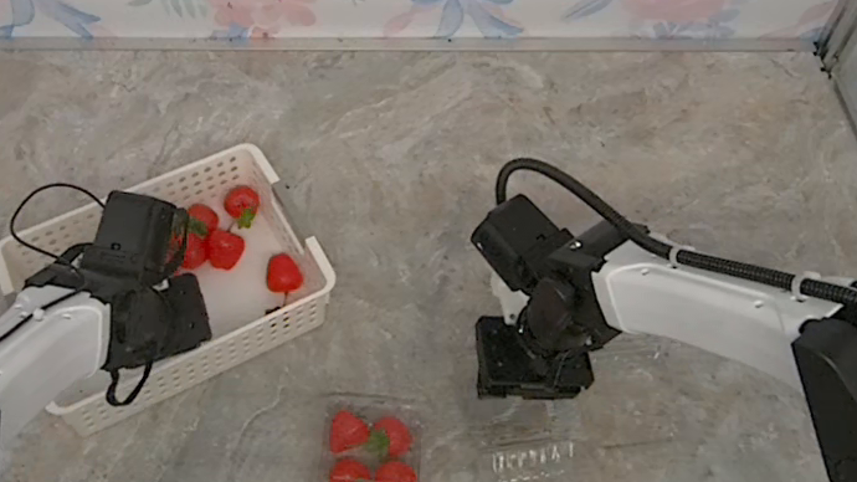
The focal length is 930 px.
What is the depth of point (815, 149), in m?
1.133
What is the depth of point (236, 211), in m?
1.042
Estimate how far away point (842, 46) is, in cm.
124.3
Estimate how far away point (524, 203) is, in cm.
79.6
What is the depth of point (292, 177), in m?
1.107
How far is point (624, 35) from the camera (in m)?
1.267
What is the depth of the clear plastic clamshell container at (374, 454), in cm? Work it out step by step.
Edge pixels: (323, 454), (424, 454)
True size ~ 9.8 cm
Apparent size = 424 - 323 = 101 px
Distance = focal length * true size / apparent size = 930 * 9.8 / 101 = 90.2 cm
